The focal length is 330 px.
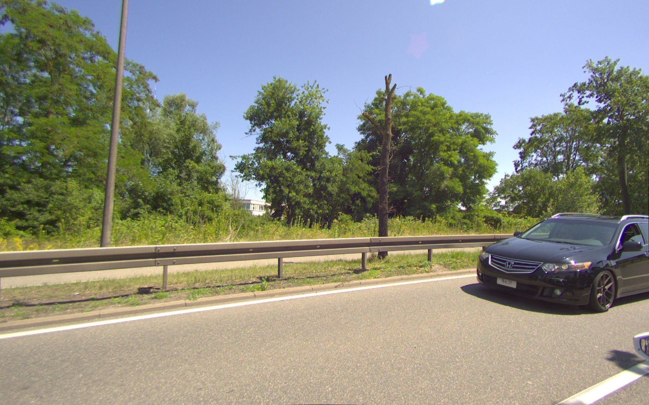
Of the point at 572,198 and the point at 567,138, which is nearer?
the point at 572,198

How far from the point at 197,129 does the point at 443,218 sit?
68.1 ft

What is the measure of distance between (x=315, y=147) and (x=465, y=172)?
39.6 ft

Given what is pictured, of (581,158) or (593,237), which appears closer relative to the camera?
(593,237)

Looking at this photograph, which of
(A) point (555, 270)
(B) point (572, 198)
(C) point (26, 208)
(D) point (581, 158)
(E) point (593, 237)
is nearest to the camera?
(A) point (555, 270)

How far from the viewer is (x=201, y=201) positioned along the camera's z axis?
15562 millimetres

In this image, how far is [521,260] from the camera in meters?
5.85

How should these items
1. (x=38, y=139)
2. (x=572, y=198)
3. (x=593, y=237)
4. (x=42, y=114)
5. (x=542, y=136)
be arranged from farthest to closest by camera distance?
(x=542, y=136) > (x=572, y=198) > (x=42, y=114) > (x=38, y=139) > (x=593, y=237)

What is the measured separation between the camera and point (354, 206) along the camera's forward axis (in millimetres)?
23828

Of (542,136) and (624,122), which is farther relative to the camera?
(542,136)

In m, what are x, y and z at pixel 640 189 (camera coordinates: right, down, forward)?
(21.31, -1.03, 22.62)

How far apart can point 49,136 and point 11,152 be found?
1.49 meters

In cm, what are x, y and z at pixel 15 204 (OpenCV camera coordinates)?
(-1219, -4, 1302)

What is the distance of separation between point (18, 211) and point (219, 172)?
1472 cm

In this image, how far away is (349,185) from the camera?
22.3 m

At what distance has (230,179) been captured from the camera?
34285 millimetres

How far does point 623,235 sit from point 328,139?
56.2ft

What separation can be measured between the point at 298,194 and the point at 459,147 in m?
13.0

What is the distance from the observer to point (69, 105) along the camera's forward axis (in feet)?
57.8

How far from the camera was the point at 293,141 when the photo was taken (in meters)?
20.2

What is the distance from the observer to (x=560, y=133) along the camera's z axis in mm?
37484

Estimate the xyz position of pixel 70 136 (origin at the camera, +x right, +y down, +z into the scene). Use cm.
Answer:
(-1162, -298, 1505)

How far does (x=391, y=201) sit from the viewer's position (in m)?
26.2
